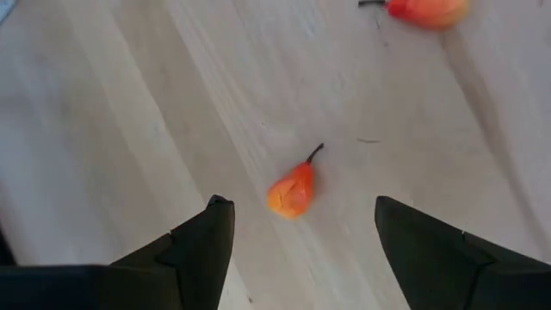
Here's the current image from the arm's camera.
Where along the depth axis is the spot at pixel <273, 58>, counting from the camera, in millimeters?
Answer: 181 mm
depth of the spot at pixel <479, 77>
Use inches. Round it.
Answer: 6 in
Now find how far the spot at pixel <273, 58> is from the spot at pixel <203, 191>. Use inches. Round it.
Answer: 4 in
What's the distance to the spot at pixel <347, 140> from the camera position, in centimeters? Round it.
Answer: 17 cm
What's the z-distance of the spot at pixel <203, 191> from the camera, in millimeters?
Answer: 218 mm
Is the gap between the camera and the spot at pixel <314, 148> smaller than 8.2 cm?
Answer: no
